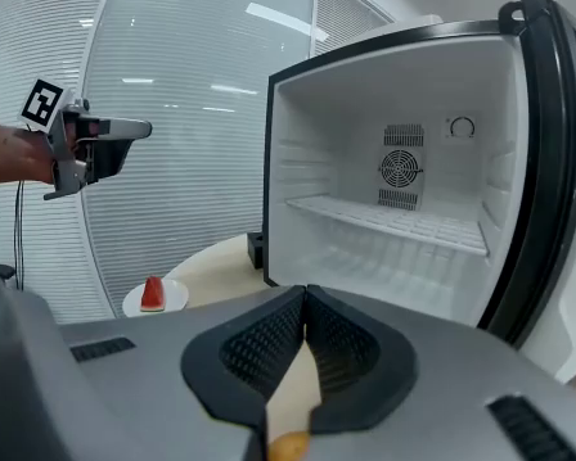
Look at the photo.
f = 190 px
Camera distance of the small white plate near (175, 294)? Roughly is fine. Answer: The camera is 44 centimetres from the small white plate near (175, 294).
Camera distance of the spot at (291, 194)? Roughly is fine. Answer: The camera is 42 centimetres from the spot at (291, 194).
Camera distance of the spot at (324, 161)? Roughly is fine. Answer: The camera is 45 centimetres from the spot at (324, 161).
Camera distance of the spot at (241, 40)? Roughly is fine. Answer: The camera is 65 centimetres from the spot at (241, 40).
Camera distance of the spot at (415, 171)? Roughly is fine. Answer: The camera is 33 centimetres from the spot at (415, 171).
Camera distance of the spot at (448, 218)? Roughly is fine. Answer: The camera is 31 centimetres from the spot at (448, 218).
